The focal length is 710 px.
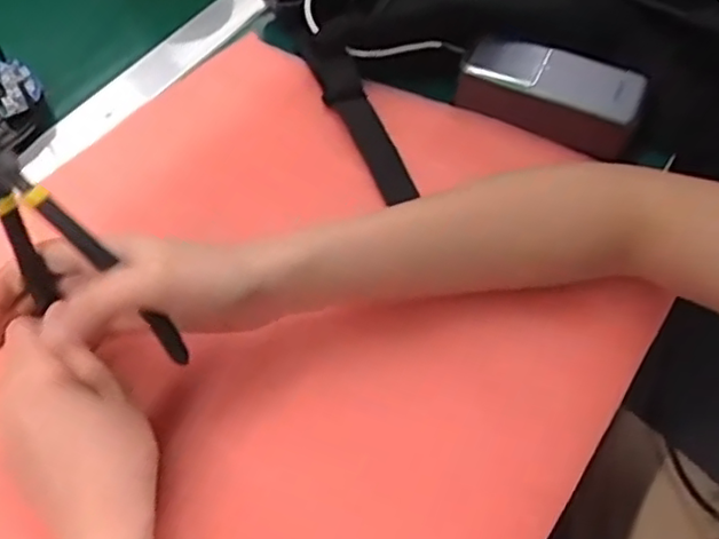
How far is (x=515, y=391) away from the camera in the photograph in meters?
0.413

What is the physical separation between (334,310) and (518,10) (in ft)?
0.946

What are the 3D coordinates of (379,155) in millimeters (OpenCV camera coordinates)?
(15, -83, 518)

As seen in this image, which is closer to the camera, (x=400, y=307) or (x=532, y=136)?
(x=400, y=307)

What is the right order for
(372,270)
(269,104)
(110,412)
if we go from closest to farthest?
(110,412) → (372,270) → (269,104)

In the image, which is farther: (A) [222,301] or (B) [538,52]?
(B) [538,52]

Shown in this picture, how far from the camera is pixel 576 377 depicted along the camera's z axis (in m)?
0.413

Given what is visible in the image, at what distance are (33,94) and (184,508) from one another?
327 mm

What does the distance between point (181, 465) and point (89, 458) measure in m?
0.067

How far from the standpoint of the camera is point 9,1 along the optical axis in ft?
2.136

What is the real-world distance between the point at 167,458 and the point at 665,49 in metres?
0.461

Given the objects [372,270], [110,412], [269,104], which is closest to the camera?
[110,412]

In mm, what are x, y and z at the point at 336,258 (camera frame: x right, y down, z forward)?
(-13, -6, 392)

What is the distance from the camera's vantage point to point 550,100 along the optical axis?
0.497 m

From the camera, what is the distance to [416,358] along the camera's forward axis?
0.415m

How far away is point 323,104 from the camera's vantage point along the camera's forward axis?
1.731 ft

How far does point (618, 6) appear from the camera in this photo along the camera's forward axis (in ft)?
1.762

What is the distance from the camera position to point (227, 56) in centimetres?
53.2

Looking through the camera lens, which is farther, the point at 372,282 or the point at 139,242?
the point at 372,282

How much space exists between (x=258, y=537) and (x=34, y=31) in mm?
533

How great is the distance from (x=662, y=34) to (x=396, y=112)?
0.698 ft

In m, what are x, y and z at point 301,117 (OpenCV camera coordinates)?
(-0.042, -0.111, 0.519)

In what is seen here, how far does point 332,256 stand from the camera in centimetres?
39.1
